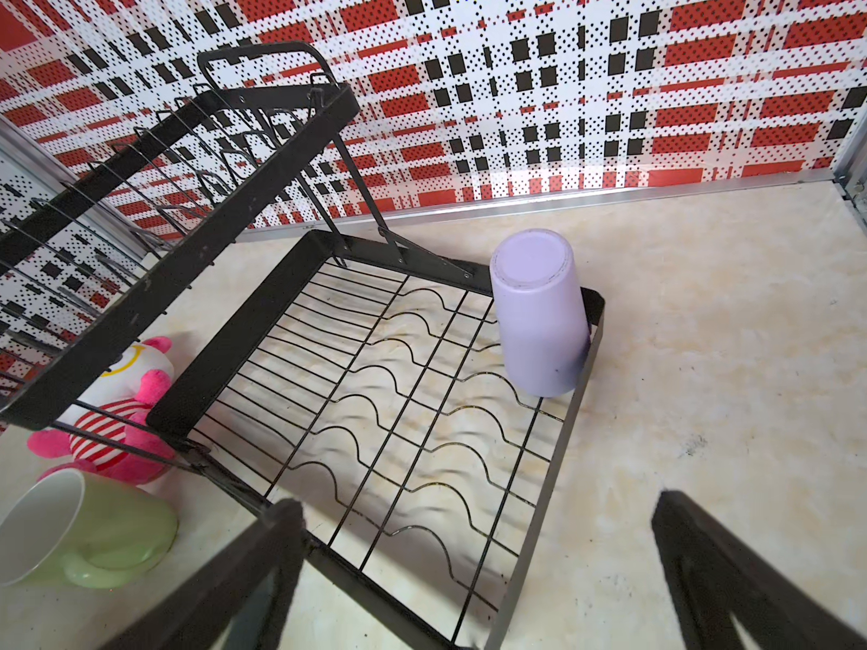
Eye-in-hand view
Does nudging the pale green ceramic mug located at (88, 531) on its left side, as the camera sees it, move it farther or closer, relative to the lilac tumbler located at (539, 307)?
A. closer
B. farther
A
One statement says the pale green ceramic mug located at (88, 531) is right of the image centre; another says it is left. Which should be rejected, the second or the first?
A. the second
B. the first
B
